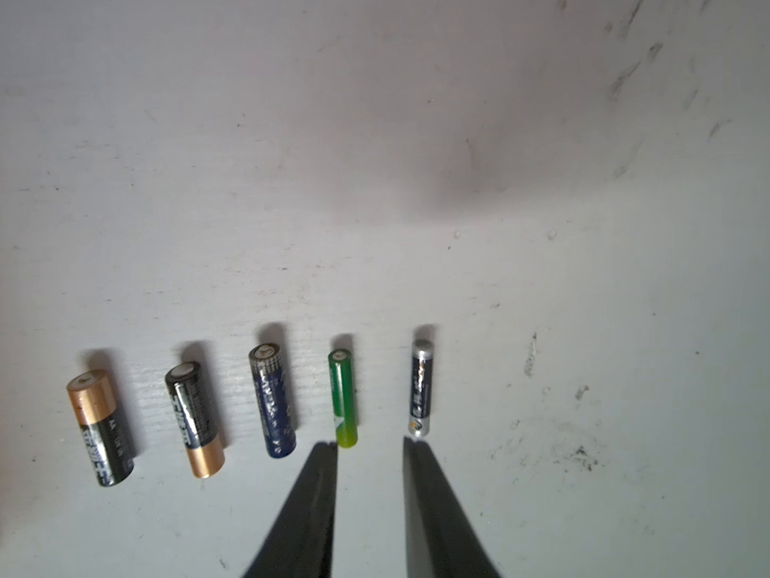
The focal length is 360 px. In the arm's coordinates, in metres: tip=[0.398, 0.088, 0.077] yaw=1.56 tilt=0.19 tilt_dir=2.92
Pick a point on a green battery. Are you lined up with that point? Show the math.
Green battery: at (343, 403)
Spot straight below the gripper: (360, 336)
Gap right in the picture ~ -0.008 m
Gap up in the picture ~ -0.025 m
Picture right, in the arm's axes = (cos(yaw), sin(yaw)) = (cos(1.56), sin(1.56)) = (0.011, 1.000)
Picture up, in the arm's axes = (-sin(yaw), cos(yaw)) = (-1.000, 0.011)
Move = gap right * picture right + gap up * picture up = -0.008 * (0.011, 1.000) + (-0.025) * (-1.000, 0.011) = (0.025, -0.008) m
Target = tip + move = (0.398, 0.088) + (0.025, -0.008) = (0.423, 0.080) m
Length of the move = sqrt(0.025**2 + (-0.008)**2) = 0.026 m
Lined up (within 0.02 m)? 0.026 >= 0.02, so no
